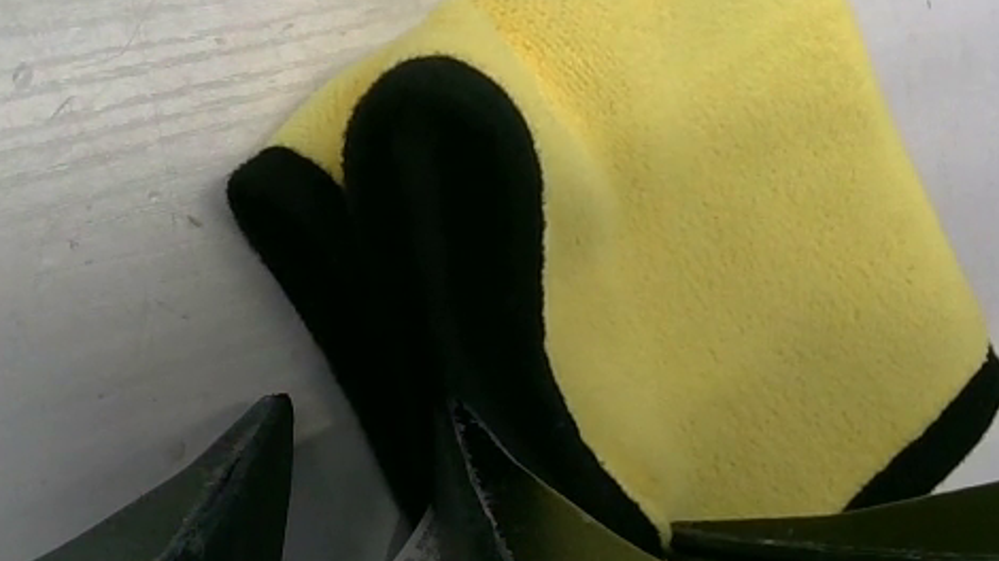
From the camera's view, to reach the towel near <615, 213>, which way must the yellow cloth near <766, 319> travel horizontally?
Left.
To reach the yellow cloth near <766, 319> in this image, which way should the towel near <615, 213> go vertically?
Down.
